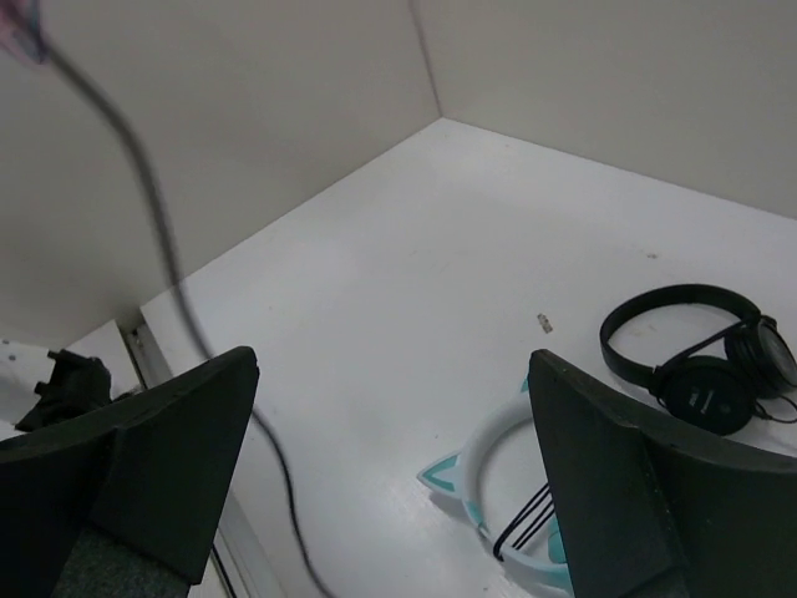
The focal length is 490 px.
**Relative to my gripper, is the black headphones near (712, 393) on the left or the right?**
It's right for the black headphones near (712, 393).

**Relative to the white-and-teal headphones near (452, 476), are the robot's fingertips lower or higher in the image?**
In the image, the robot's fingertips appear higher than the white-and-teal headphones near (452, 476).

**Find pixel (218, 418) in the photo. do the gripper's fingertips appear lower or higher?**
The gripper's fingertips are higher in the photo.

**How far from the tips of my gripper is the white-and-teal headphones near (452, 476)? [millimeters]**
I estimate 331 mm.

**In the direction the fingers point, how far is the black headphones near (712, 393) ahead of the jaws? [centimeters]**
About 12.3 cm.

